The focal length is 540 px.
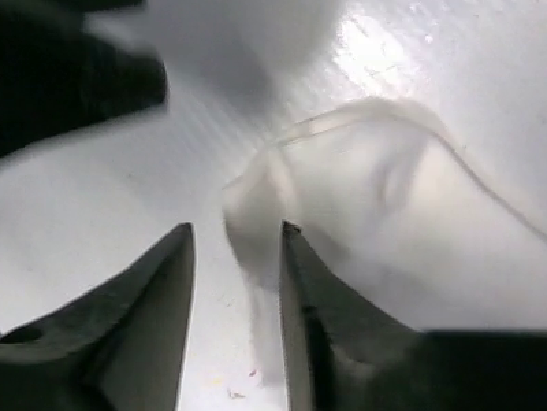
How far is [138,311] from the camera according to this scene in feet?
0.294

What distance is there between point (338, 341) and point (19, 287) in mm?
212

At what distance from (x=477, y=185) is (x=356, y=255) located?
0.131 feet

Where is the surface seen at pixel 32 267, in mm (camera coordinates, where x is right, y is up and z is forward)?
(-106, -27, 235)

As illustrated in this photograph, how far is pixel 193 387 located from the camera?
20.9 centimetres

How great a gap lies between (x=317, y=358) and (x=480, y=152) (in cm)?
8.4

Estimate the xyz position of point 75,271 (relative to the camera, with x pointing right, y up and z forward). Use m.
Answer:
(-0.082, -0.027, 0.221)

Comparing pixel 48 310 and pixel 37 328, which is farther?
pixel 48 310

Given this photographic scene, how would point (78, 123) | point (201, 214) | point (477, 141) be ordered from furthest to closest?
point (201, 214) > point (477, 141) > point (78, 123)

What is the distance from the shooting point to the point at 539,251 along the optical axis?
13.2cm

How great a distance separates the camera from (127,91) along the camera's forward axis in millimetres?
105

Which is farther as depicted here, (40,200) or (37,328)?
(40,200)

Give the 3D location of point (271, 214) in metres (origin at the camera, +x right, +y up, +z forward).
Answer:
(-0.001, -0.003, 0.165)

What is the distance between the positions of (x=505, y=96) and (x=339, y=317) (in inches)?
2.76

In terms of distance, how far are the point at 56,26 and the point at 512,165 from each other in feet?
0.339

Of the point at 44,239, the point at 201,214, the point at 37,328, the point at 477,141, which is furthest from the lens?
the point at 44,239

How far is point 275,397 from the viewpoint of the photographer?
190 mm

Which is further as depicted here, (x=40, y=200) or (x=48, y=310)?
(x=48, y=310)

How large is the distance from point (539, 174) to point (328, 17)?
0.208 ft

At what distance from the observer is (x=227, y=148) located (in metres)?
0.164

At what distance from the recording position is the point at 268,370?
18.8cm

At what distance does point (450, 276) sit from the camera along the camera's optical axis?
14.4 cm

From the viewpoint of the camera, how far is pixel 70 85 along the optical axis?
97 mm
